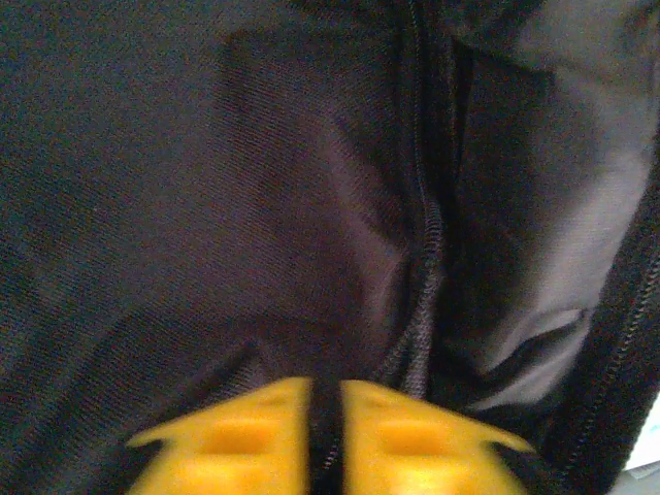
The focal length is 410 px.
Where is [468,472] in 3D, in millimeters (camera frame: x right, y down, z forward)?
(21, 32, 58)

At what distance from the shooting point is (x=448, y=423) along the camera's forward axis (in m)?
0.070

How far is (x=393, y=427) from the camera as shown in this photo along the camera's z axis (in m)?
0.071

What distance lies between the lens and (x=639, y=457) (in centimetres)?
23.5

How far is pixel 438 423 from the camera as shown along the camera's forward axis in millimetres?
71

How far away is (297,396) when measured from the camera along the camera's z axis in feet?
0.268

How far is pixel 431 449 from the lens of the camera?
7.2 cm

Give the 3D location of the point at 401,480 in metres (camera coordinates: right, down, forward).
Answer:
(0.011, 0.032, 0.056)

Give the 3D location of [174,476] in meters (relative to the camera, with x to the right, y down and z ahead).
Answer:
(-0.021, 0.032, 0.057)

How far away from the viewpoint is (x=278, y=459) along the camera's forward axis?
60 mm

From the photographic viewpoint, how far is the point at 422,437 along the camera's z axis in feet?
0.237

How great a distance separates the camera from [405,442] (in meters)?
0.073
